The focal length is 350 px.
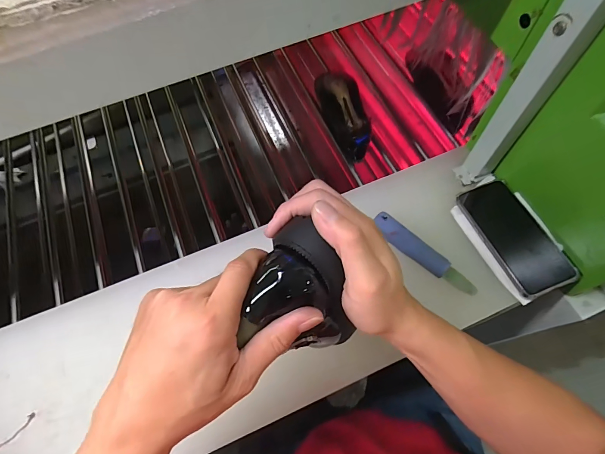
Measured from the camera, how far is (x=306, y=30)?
1.007ft

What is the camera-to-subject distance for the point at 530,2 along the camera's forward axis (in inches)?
14.05

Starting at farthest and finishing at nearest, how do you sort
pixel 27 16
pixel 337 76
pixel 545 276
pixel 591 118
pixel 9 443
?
pixel 337 76 → pixel 545 276 → pixel 9 443 → pixel 591 118 → pixel 27 16

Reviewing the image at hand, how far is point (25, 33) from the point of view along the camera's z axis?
0.747 ft

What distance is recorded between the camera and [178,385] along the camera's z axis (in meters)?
0.209

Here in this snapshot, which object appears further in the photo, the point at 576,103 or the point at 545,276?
the point at 545,276

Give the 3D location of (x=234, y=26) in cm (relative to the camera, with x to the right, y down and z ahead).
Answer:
(-5.5, -16.1, 27.9)

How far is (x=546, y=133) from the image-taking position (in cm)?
40.2

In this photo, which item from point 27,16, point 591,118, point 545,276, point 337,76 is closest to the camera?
point 27,16

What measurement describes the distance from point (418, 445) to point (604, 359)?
1.002 m

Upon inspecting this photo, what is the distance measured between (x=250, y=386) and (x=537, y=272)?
1.512 ft

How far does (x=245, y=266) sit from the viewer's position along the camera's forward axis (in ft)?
0.809

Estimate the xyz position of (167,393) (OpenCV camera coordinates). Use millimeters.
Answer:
(-82, 101, 210)

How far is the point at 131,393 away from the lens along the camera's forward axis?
0.714 ft

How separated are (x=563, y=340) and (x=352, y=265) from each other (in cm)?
124.0

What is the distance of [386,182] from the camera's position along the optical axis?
1.782 ft

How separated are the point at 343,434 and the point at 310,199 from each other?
362mm

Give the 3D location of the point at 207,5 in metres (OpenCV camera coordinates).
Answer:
(-0.071, -0.167, 0.262)

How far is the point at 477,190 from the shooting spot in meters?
0.525

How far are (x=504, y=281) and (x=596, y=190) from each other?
144 mm

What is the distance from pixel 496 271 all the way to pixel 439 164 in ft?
0.572

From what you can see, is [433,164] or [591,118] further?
[433,164]
